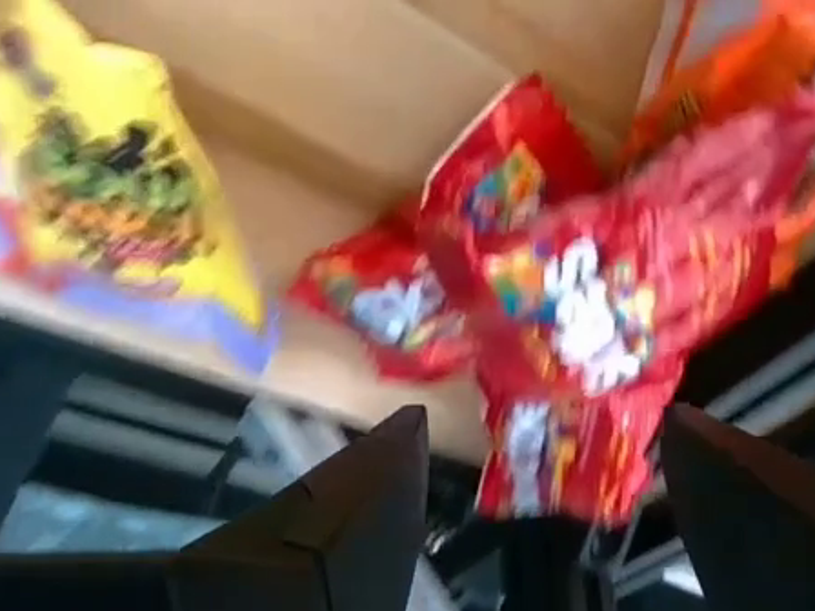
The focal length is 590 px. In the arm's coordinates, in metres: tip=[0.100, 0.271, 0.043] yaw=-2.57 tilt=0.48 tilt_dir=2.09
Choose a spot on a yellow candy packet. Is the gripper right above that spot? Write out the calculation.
Yellow candy packet: at (99, 224)
Where the gripper would land: (551, 340)
Offset right in the picture ≈ -0.095 m
Offset up in the picture ≈ 0.017 m
Picture right, in the arm's axes = (cos(yaw), sin(yaw)) = (cos(-2.57), sin(-2.57)) = (-0.841, -0.541)
Picture up, in the arm's axes = (-sin(yaw), cos(yaw)) = (0.541, -0.841)
Move = offset right × picture right + offset up × picture up = -0.095 × (-0.841, -0.541) + 0.017 × (0.541, -0.841) = (0.089, 0.037) m
Target = tip + move = (0.100, 0.271) + (0.089, 0.037) = (0.189, 0.308) m
Distance to move = √(0.089² + 0.037²) = 0.096 m
Lined up (within 0.02 m)? 0.096 ≥ 0.02, so no
